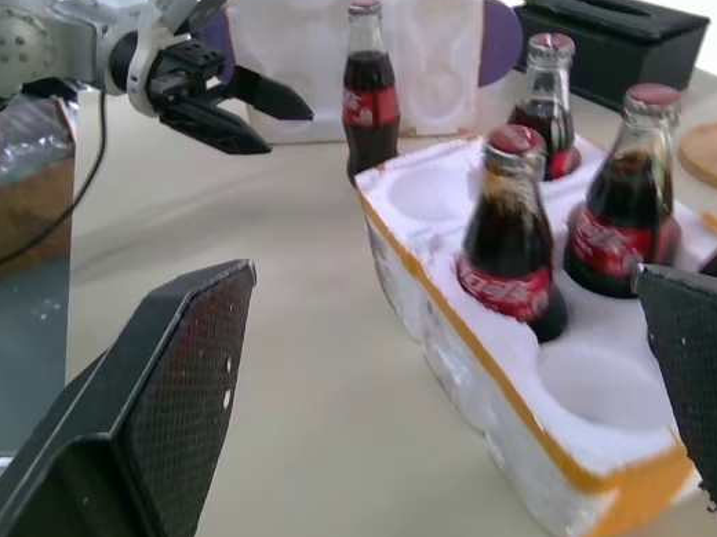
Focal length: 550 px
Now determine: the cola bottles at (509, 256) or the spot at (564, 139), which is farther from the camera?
the spot at (564, 139)
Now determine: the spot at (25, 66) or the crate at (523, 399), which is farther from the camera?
the spot at (25, 66)
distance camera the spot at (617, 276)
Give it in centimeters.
30.3 cm
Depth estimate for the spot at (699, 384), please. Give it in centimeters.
8.1 cm
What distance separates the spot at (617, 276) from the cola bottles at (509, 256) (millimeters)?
77 mm
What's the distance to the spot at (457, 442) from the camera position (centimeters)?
33.8 cm
